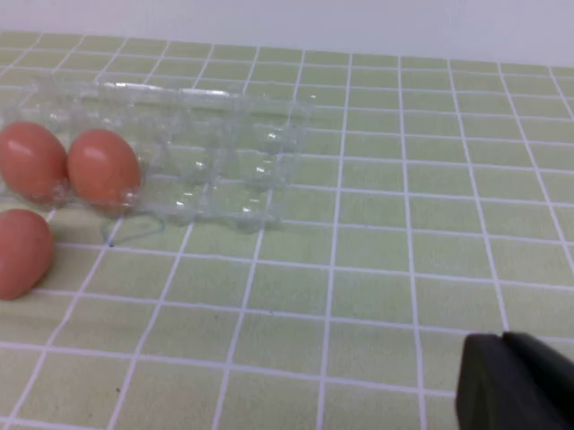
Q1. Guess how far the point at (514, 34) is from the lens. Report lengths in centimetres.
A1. 55.1 cm

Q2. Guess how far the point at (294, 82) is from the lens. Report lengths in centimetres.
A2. 53.0 cm

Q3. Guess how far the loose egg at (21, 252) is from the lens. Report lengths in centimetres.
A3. 29.3 cm

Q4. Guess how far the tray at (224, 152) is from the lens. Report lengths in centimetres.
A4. 43.3 cm

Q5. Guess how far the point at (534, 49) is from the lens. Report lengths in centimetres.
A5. 55.8 cm

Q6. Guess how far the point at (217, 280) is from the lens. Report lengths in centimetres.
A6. 32.5 cm

